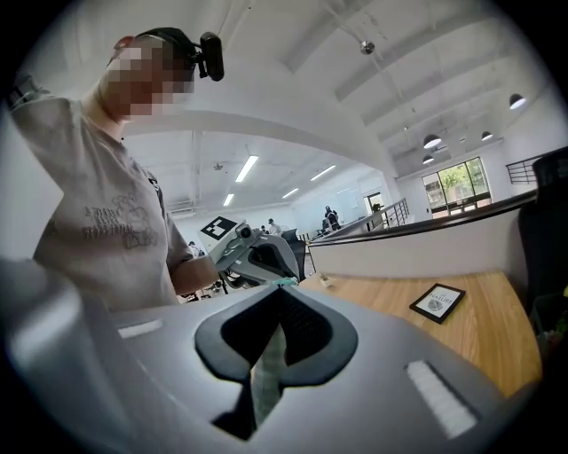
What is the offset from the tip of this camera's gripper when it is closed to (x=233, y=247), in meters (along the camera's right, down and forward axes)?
(-0.077, -0.010, 0.110)

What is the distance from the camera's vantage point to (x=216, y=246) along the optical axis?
0.204 metres

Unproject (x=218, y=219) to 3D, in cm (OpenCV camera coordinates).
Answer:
(-13.0, -0.6, 25.3)

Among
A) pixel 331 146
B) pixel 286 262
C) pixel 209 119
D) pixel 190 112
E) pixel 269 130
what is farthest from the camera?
pixel 331 146

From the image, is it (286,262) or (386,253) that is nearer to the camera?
(286,262)

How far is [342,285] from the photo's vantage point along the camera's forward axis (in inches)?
30.03

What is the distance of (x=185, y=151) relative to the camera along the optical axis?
99.93 inches

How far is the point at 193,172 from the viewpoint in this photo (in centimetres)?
341.5

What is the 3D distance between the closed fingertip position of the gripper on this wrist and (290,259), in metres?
0.080

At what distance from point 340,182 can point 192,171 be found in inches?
217.97

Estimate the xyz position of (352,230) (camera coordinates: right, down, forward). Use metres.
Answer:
(0.938, 0.103, 1.702)

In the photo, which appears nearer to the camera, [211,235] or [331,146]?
[211,235]

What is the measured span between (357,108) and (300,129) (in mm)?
2965

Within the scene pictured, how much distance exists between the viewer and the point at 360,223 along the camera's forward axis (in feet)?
6.154

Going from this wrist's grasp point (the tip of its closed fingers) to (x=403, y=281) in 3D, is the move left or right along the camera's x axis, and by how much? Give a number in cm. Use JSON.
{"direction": "right", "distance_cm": 64.0}

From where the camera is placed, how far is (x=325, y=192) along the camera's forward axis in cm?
587.9

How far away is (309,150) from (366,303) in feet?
15.541

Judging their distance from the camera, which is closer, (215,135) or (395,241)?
(395,241)

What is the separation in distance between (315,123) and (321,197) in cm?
465.5

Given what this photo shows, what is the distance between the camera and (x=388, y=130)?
340.3 cm

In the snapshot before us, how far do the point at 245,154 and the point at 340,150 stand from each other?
274.0 cm

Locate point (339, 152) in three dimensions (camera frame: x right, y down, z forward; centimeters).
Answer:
(95.4, -119.0, 204.9)

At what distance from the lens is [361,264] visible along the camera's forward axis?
77.9 centimetres

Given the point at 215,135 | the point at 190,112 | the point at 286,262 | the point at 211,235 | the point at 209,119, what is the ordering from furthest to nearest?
the point at 215,135, the point at 209,119, the point at 190,112, the point at 211,235, the point at 286,262

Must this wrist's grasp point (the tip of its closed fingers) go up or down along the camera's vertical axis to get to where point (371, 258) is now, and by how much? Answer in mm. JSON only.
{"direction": "down", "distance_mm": 168}

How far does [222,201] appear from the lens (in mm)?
5540

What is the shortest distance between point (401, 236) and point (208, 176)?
483.4cm
